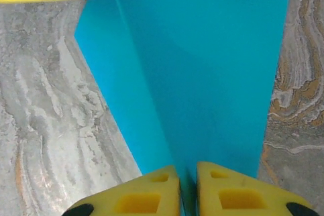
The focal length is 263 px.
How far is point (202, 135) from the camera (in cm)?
10.4
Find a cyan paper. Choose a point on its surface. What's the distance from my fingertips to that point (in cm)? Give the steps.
Where the fingertips would meet: at (190, 176), depth ≈ 9.3 cm
Cyan paper: at (206, 49), depth ≈ 11.3 cm
Forward = object depth - fingertip depth = 11.3 - 9.3 = 2.0 cm
Right of the fingertips ≈ 0.7 cm
Down from the fingertips ≈ -4.7 cm
Distance = sqrt(forward^2 + right^2 + down^2) = sqrt(2.0^2 + 0.7^2 + (-4.7)^2) = 5.2 cm
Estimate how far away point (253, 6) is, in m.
0.12
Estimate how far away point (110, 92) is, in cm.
11.9
